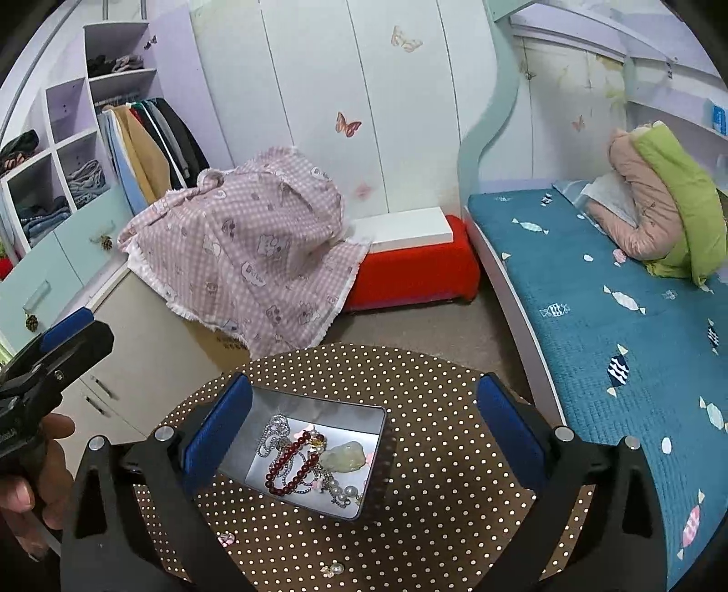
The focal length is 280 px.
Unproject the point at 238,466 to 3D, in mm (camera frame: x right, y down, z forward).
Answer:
(-124, 168, 222)

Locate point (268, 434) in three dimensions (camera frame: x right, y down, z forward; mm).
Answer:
(-103, 147, 265)

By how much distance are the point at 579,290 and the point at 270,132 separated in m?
1.44

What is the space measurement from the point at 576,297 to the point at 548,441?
0.83 m

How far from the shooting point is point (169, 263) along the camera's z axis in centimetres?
75.5

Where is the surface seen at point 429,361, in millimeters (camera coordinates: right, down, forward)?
(75, 73, 308)

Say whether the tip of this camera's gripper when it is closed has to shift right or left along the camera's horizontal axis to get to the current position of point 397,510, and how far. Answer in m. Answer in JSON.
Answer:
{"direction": "right", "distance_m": 0.028}

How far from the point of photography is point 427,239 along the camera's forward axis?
3.800 ft

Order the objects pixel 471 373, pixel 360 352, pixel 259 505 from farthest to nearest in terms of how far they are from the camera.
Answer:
pixel 360 352, pixel 471 373, pixel 259 505

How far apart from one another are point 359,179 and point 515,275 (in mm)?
877

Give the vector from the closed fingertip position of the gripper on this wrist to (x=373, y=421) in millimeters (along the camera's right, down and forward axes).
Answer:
(7, 67, 89)

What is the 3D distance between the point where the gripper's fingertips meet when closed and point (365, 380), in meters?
0.19

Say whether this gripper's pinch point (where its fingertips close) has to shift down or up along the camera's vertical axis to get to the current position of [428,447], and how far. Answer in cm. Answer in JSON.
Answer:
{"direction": "down", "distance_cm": 10.4}

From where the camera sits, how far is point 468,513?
172 millimetres

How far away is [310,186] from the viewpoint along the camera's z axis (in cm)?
103.4

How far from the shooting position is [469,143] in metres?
1.12

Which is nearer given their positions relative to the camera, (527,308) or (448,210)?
(527,308)

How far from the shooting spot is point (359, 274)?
4.031ft

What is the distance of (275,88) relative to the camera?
3.293ft

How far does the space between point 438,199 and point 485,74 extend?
0.70 metres

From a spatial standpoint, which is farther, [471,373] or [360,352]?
[360,352]

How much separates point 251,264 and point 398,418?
675 millimetres

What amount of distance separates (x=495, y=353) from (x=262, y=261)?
964 mm

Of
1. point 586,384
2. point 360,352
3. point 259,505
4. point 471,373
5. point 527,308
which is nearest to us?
point 259,505

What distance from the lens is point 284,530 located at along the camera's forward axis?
0.608 feet

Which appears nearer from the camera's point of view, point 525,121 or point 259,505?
point 259,505

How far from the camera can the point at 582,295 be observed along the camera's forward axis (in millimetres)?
653
